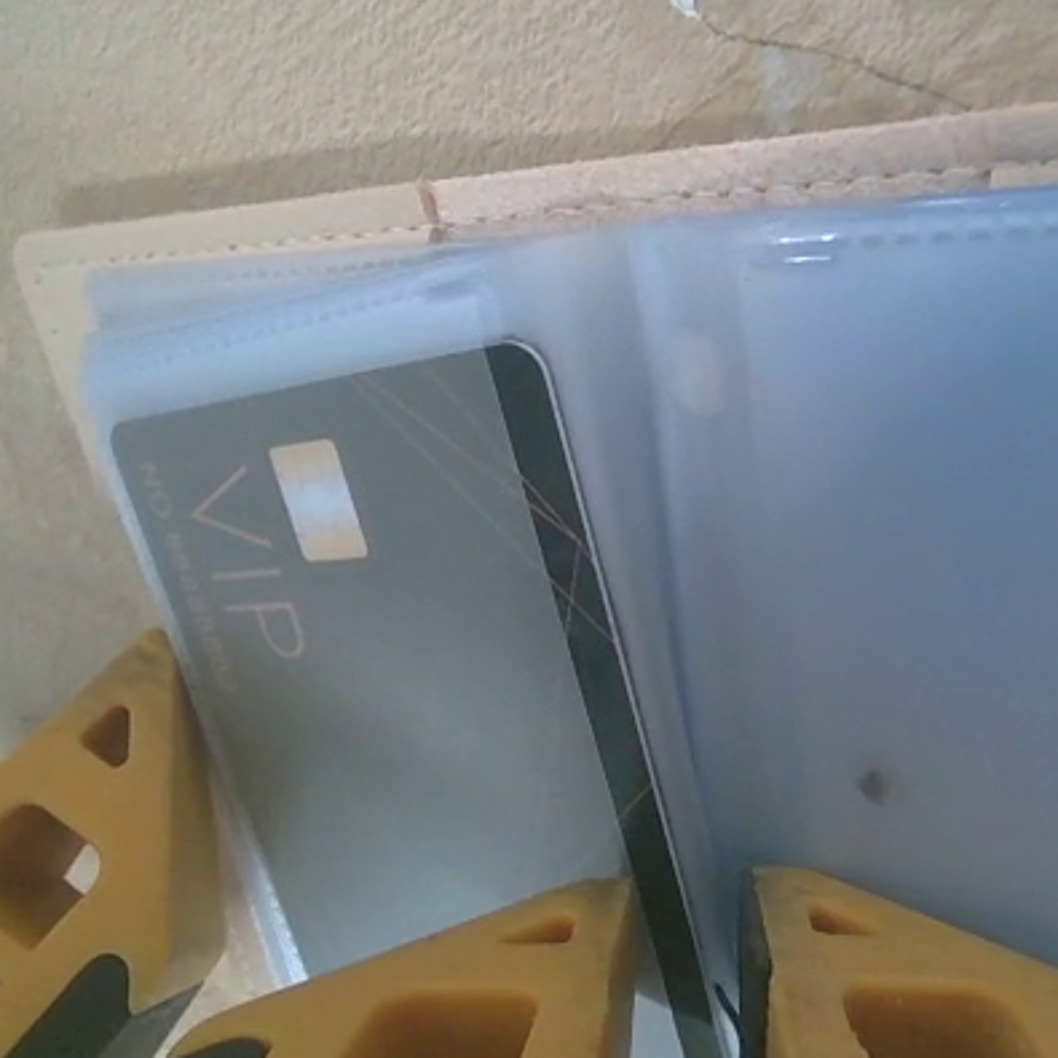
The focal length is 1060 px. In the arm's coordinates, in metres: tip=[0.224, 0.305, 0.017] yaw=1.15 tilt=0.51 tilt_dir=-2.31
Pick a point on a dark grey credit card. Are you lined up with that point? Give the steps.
Dark grey credit card: at (373, 681)
Spot straight below the gripper: (699, 914)
Error right in the image ≈ -0.032 m
Error up in the image ≈ 0.018 m
Image right, in the arm's axes = (cos(yaw), sin(yaw)) = (cos(1.15), sin(1.15)) = (0.408, 0.913)
Image up, in the arm's axes = (-sin(yaw), cos(yaw)) = (-0.913, 0.408)
Move = error right × image right + error up × image up = -0.032 × (0.408, 0.913) + 0.018 × (-0.913, 0.408) = (-0.029, -0.022) m
Target = tip + move = (0.224, 0.305) + (-0.029, -0.022) = (0.195, 0.283) m
Length of the move = √((-0.029)² + (-0.022)²) = 0.036 m
Lined up (within 0.02 m)? 0.036 ≥ 0.02, so no
